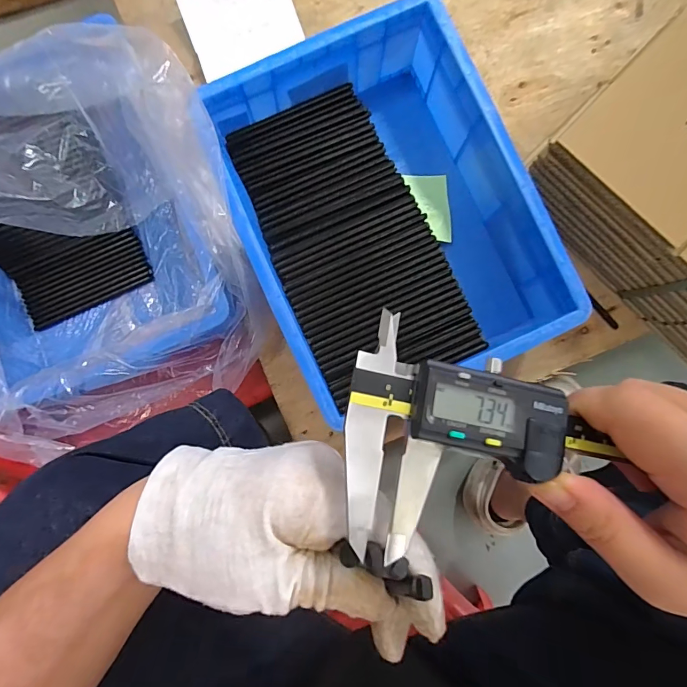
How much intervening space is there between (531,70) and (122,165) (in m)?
0.558

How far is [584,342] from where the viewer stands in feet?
1.777

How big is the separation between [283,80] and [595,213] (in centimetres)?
38.7

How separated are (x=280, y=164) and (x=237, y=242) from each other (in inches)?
5.74

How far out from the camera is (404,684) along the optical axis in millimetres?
305

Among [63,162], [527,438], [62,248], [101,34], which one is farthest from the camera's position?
[62,248]

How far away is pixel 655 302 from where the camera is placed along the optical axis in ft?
1.611

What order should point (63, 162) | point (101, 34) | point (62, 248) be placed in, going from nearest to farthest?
1. point (101, 34)
2. point (63, 162)
3. point (62, 248)

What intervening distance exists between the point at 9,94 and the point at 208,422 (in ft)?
1.546

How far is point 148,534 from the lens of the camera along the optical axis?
159 millimetres

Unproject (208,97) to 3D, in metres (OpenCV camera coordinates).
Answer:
(-0.147, -0.268, 0.437)

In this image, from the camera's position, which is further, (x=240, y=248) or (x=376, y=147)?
(x=376, y=147)

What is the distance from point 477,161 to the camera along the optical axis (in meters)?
0.493

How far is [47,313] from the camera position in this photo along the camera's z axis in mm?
572

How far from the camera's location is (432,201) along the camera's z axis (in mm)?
534

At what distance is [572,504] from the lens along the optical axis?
0.479 feet

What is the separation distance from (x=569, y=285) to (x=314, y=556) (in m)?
0.399

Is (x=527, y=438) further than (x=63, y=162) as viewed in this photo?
No

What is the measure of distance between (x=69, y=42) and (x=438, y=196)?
430mm

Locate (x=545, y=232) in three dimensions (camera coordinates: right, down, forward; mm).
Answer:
(216, -119, 436)

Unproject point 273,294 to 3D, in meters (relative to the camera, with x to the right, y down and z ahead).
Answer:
(-0.075, -0.053, 0.434)

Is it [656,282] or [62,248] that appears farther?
[62,248]

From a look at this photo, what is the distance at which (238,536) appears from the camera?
0.476ft
